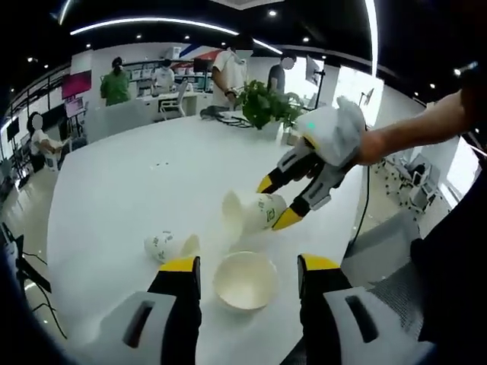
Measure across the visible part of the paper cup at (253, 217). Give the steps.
Physical size ≈ 5.9 cm
Endpoints: (252, 233), (255, 193)
Apparent size = √((255 - 252)² + (233 - 193)²) = 40 px
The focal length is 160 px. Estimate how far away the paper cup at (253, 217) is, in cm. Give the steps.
Depth = focal length × physical size / apparent size = 160 × 5.9 / 40 = 23.6 cm
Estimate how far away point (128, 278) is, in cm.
19.4
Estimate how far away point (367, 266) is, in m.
0.255
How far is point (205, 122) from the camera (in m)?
1.013
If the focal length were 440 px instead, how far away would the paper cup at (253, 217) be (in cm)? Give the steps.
Depth = focal length × physical size / apparent size = 440 × 5.9 / 40 = 64.9 cm
